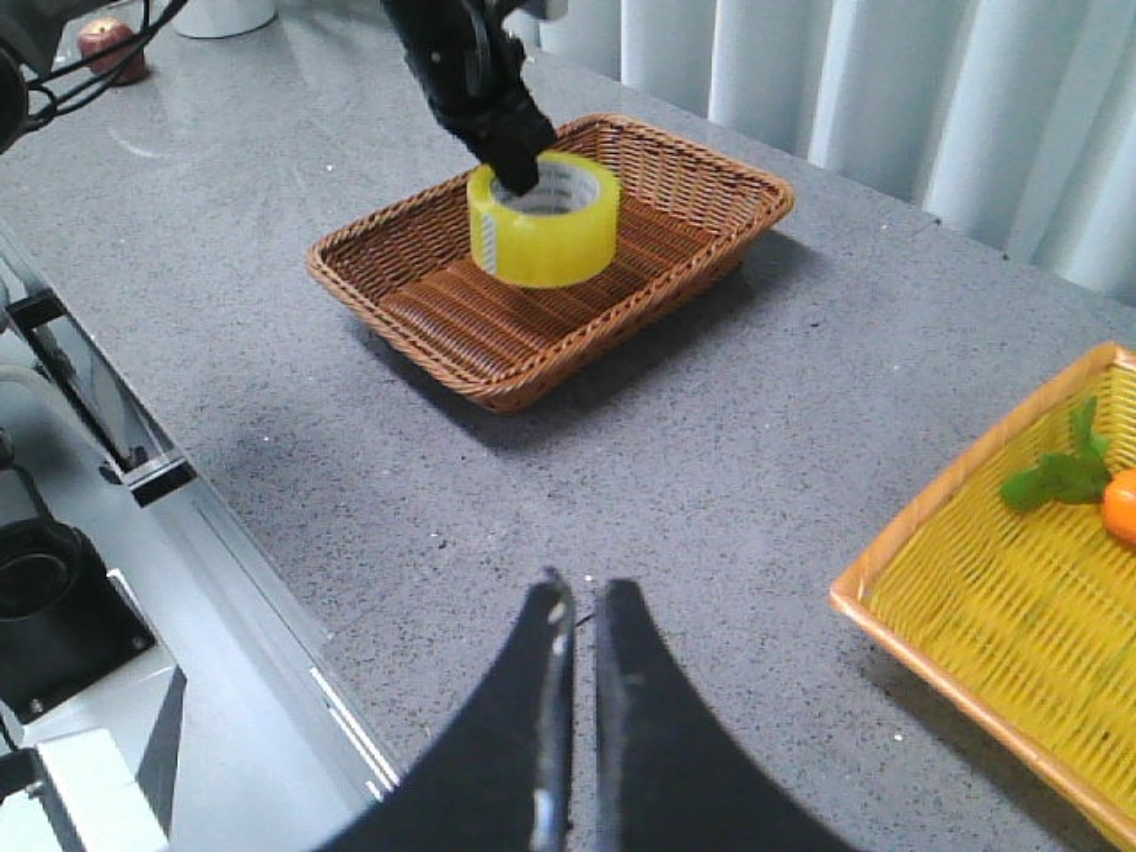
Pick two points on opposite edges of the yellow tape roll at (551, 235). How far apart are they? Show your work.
True span ≈ 10.6 cm
Opposite edges: (471, 219), (616, 219)
Span in the image = 616 - 471 = 145 px
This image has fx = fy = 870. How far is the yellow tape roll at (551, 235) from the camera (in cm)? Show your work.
Distance = focal length × true span / span in the image = 870 × 10.6 / 145 = 63.6 cm
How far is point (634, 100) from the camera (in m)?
0.989
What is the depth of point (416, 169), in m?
0.894
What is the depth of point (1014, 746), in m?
0.370
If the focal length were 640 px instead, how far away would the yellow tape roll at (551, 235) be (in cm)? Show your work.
Distance = focal length × true span / span in the image = 640 × 10.6 / 145 = 46.8 cm
